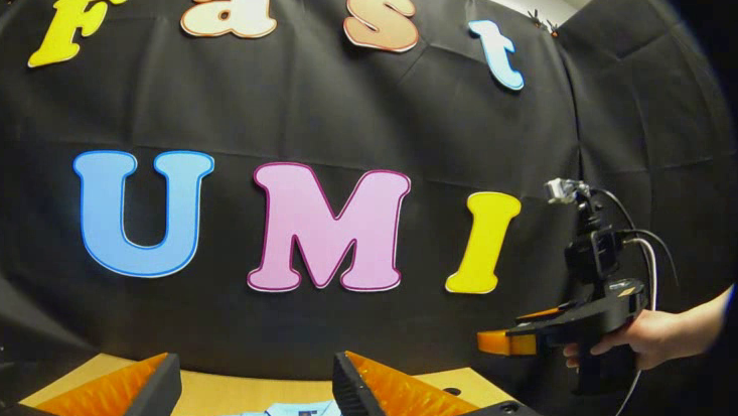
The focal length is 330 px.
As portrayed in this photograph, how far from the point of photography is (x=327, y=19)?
704mm

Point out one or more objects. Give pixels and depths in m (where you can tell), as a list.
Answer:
- black cloth wall (272, 115): 0.657 m
- cable (639, 246)
- wooden tabletop (211, 397): 0.579 m

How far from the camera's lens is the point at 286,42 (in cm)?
67.0

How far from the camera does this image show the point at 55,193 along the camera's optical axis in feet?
1.600

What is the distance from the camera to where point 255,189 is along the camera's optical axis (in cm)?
64.2

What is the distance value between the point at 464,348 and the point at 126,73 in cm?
125.8

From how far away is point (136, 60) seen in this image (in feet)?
1.802

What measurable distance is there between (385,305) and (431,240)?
209 mm

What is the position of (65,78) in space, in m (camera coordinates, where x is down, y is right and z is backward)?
(-0.394, -0.713, -0.479)

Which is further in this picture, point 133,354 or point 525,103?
point 525,103

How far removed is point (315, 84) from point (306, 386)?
85.7 centimetres

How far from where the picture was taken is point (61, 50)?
1.538 ft

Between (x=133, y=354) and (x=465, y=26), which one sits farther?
(x=465, y=26)

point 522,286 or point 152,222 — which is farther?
point 522,286

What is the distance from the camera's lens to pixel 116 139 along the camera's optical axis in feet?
1.769

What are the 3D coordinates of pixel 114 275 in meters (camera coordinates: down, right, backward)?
(0.179, -0.559, -0.552)

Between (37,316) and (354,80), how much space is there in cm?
108.6

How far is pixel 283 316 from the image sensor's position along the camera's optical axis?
69.1 centimetres
